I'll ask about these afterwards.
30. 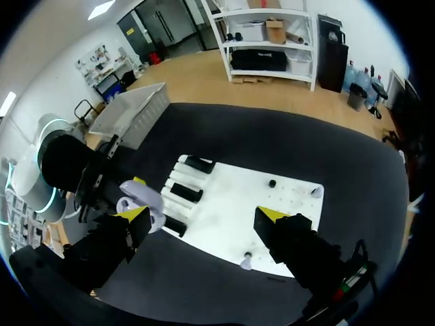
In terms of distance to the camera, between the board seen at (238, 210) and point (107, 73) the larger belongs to point (107, 73).
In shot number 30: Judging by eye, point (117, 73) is 3041 mm from the camera.
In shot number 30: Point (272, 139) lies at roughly 276 mm from the camera.
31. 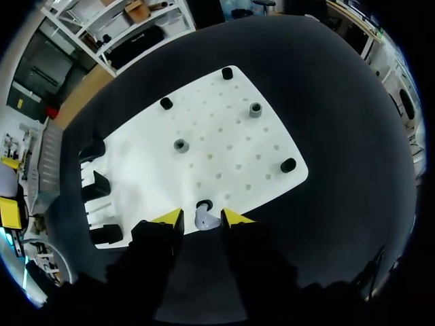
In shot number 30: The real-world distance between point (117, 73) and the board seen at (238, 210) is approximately 4671 mm.
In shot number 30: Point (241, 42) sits 1209 mm from the camera.
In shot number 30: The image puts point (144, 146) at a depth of 385 mm.
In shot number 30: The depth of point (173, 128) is 387 mm.
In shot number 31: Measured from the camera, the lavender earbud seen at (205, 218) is 92 mm away.
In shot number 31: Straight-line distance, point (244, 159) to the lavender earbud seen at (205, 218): 63 mm.
